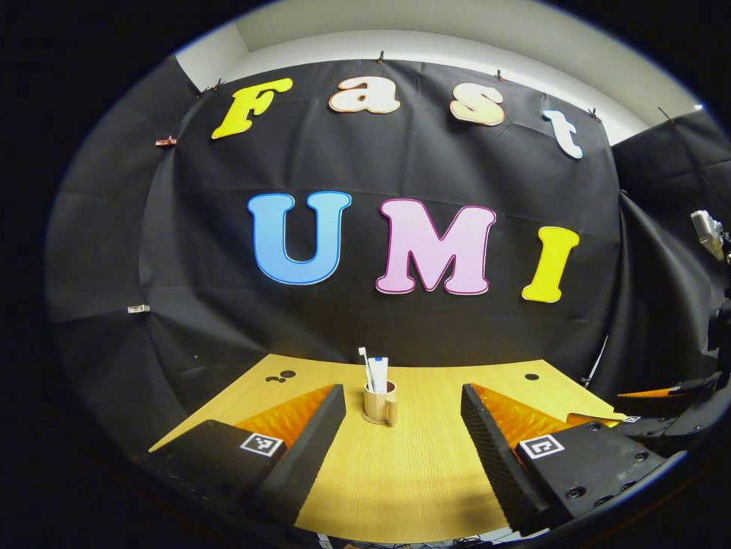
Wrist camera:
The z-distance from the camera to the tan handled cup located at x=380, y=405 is 51.2 centimeters.
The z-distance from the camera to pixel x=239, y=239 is 71.7 centimeters.
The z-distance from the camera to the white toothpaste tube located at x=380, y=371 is 53.2 centimeters.
